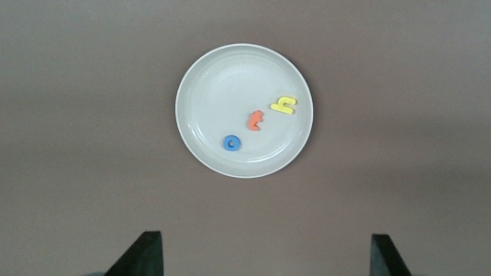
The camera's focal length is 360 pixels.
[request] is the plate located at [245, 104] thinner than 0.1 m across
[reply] no
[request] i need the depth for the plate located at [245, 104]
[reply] 0.531 m
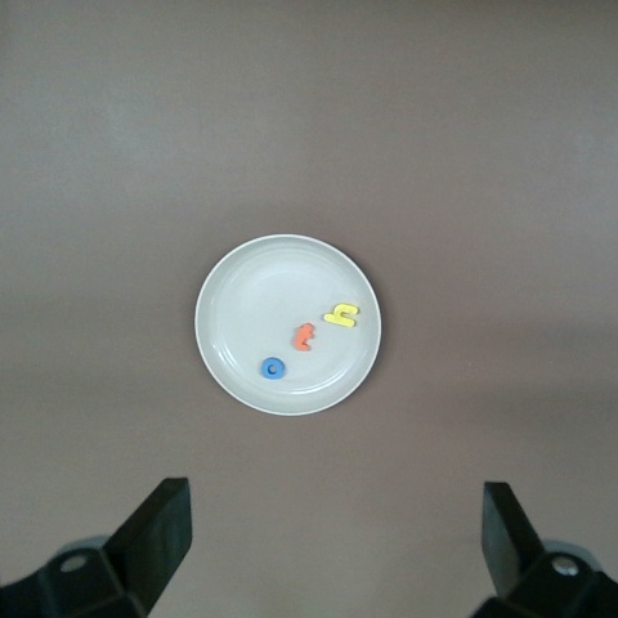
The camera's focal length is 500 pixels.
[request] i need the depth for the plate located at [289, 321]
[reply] 0.553 m
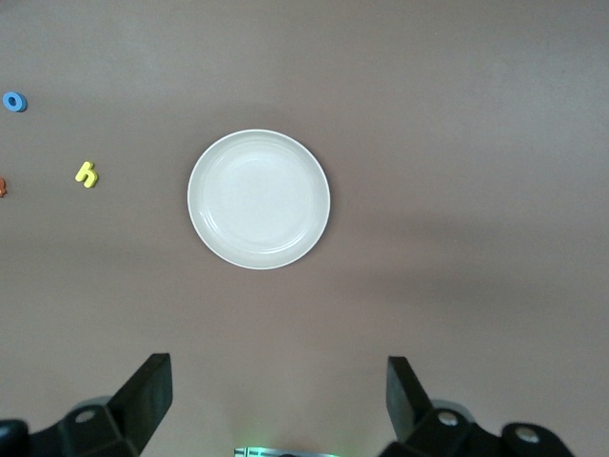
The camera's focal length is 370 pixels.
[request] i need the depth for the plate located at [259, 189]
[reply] 0.530 m
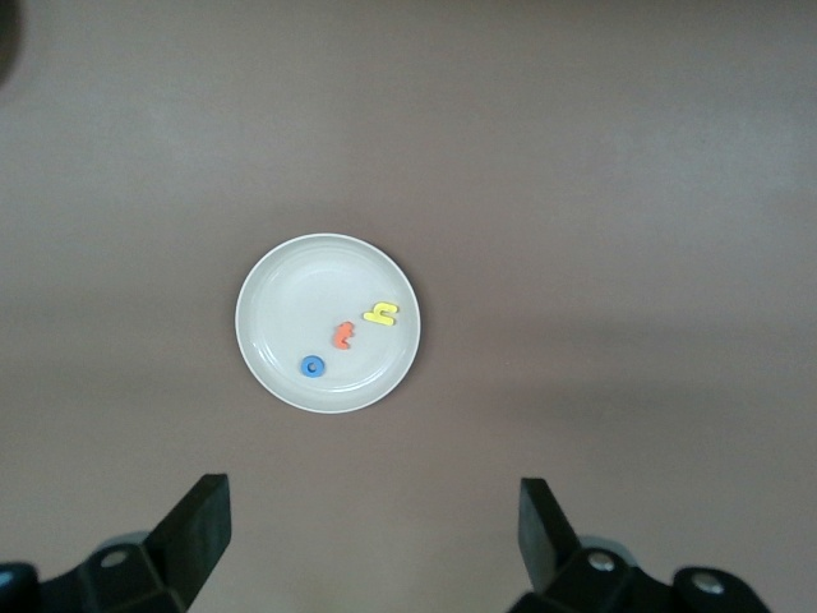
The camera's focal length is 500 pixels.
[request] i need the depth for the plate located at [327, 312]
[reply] 0.550 m
